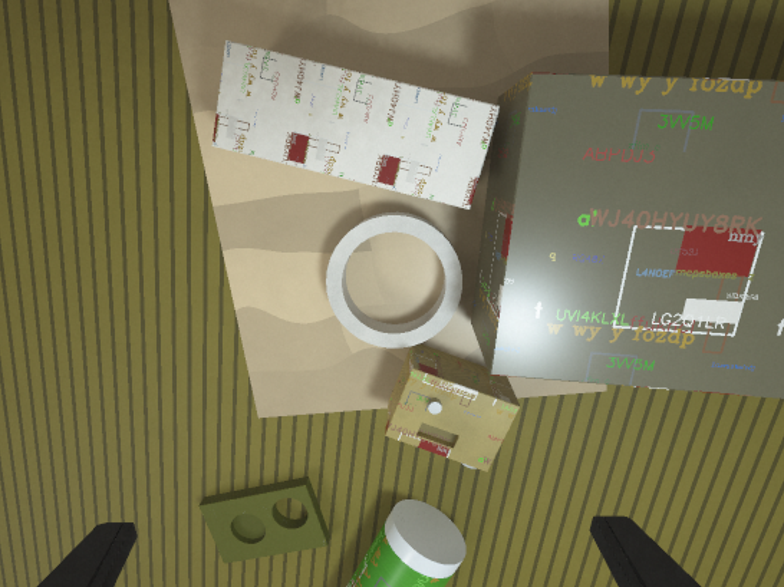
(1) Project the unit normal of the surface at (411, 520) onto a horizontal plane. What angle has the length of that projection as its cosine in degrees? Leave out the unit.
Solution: 0
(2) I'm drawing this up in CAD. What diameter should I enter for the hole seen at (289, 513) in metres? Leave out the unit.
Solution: 0.033
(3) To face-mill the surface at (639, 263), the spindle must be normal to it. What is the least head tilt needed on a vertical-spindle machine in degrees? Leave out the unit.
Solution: 0
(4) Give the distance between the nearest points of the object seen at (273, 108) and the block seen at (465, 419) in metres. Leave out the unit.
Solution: 0.113
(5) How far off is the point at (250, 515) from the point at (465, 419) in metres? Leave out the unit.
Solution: 0.233
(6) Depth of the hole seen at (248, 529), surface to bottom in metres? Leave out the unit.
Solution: 0.007
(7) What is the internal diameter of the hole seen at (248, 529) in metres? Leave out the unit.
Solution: 0.033
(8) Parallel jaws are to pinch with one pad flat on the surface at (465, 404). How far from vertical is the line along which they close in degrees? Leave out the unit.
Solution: 0
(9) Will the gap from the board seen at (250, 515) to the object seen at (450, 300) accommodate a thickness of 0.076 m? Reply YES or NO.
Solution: YES
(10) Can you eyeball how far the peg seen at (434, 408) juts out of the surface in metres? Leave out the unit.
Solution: 0.007
